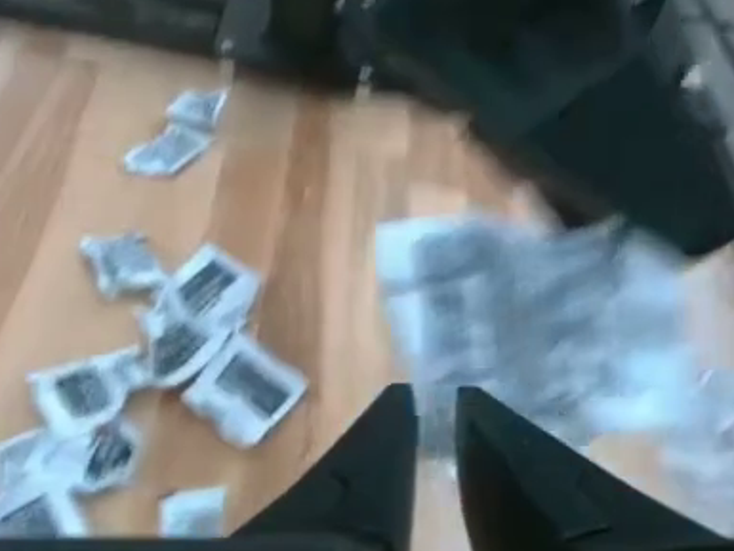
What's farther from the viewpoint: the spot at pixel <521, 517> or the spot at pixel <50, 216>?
The spot at pixel <50, 216>
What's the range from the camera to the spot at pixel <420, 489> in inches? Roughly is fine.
12in
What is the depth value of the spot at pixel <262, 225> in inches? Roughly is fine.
16in
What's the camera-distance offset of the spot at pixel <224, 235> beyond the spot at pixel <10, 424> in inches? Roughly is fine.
4in
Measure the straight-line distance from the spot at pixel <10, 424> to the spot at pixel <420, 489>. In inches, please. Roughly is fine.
8in
